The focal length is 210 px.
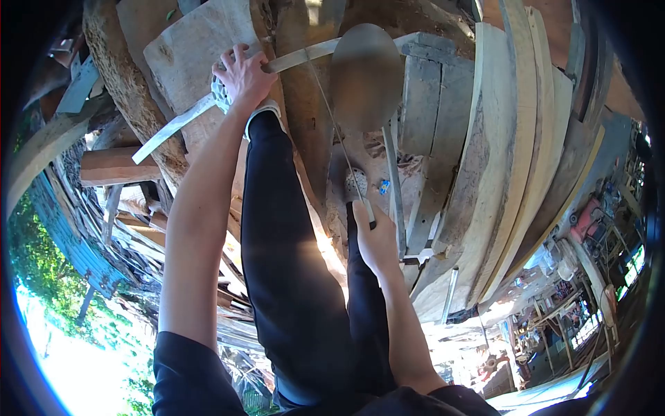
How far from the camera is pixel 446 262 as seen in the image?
42.9 centimetres

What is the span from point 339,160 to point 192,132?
0.705 m

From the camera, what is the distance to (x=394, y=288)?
34.2cm

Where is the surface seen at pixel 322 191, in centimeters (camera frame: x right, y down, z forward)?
(-4.5, -8.7, 87.4)

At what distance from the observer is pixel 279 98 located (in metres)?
0.487

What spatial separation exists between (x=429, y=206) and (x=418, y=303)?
0.302 m

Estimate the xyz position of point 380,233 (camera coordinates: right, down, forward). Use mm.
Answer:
(79, 35, 356)

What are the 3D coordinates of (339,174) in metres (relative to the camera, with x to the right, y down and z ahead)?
(0.032, -0.194, 1.060)

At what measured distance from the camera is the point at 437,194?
1.378 ft

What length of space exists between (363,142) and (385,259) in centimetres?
76.4

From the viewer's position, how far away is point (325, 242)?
92.2cm

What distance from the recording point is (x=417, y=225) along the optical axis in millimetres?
479

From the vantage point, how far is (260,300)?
0.211 metres

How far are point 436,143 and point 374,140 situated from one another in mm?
660

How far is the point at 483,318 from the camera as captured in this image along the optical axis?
3.358m

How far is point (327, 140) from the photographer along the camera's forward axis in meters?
0.711

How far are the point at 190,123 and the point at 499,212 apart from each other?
76.5 cm

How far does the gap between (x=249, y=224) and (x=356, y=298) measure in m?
0.491
